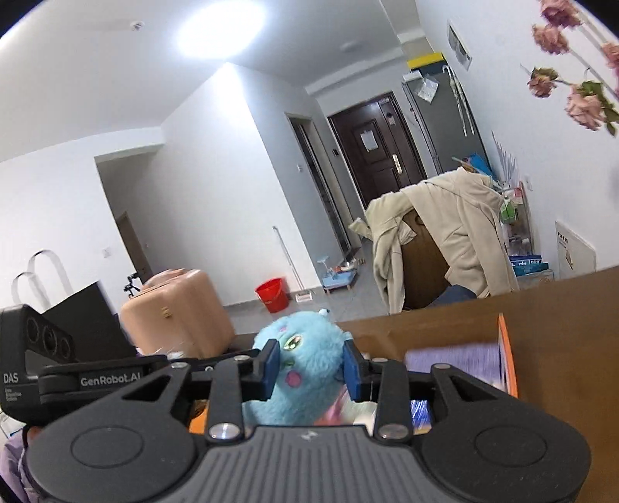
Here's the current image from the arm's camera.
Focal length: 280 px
From the camera, how far is the pink suitcase? Not visible? Then just say "None".
about 0.61 m
Any grey floor in view? Write 1 for yes and 0 for no.
1
Please estimate how far the surface at (226,205) lies from the surface at (101,333).
about 2.79 m
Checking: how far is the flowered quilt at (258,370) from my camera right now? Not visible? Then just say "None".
None
In this picture, how far from the camera is the grey fridge? Not visible? Then just say "None".
about 2.21 m
